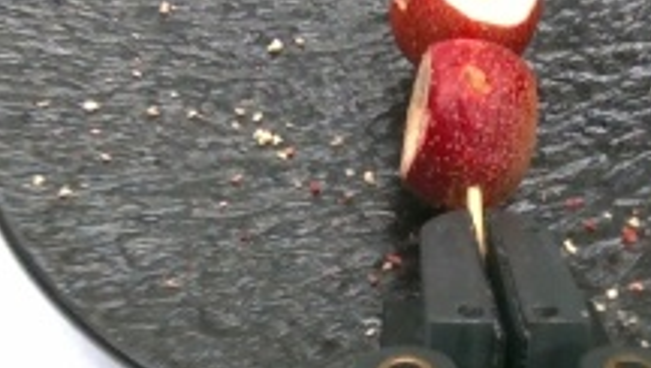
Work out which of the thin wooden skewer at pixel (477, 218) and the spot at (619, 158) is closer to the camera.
thin wooden skewer at pixel (477, 218)
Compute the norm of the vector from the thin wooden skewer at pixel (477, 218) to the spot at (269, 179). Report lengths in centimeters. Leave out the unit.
5.5
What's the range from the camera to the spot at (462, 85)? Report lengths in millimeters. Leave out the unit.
106
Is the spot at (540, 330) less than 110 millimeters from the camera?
yes
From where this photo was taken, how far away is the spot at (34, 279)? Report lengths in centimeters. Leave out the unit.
12.2
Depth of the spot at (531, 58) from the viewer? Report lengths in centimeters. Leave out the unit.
17.1
